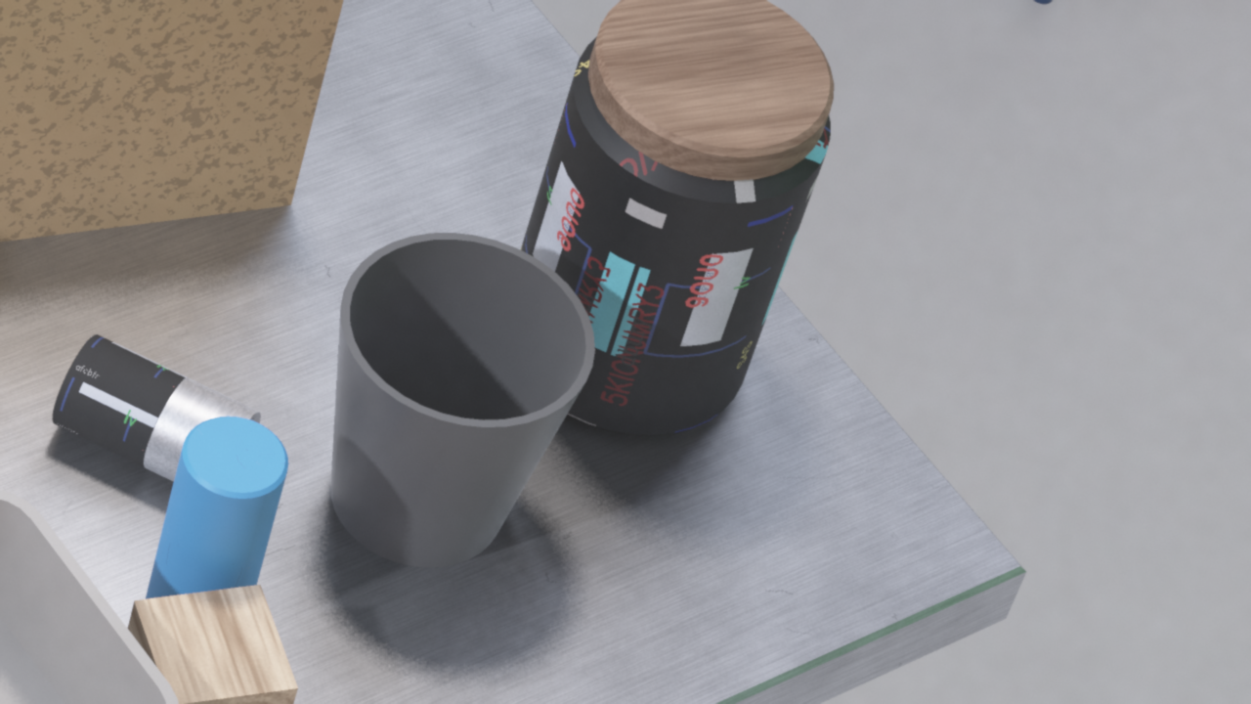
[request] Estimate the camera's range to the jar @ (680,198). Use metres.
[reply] 1.66 metres
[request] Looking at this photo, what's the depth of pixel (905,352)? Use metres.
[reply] 2.88 metres
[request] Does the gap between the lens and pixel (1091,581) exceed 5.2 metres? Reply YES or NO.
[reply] NO
